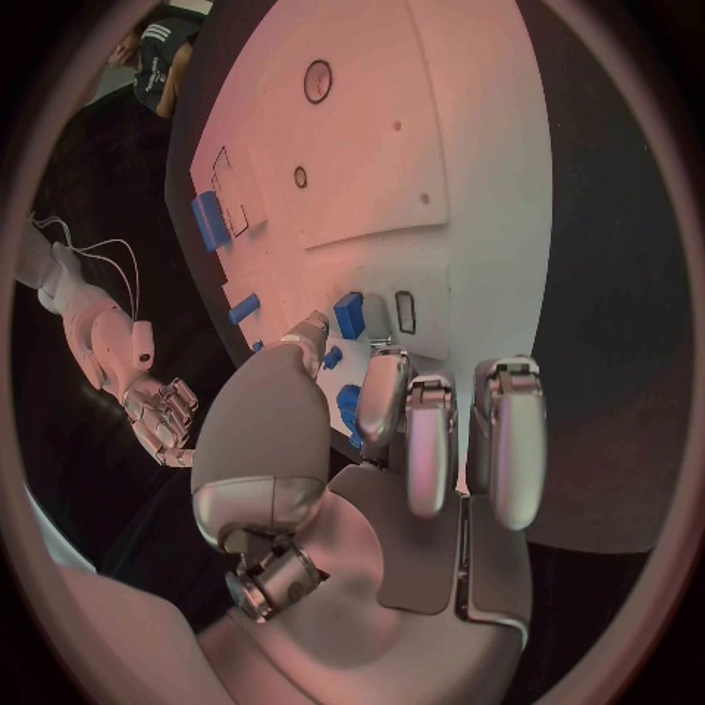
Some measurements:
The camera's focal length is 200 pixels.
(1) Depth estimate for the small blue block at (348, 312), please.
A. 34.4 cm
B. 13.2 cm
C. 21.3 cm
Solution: B
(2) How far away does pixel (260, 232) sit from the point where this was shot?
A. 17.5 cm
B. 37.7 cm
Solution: A
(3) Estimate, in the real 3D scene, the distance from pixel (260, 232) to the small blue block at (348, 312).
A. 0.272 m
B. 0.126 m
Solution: B
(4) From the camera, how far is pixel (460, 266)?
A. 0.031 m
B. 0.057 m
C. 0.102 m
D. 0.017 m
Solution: C
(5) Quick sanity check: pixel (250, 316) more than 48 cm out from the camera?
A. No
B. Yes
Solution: A
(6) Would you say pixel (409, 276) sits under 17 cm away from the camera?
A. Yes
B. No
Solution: A
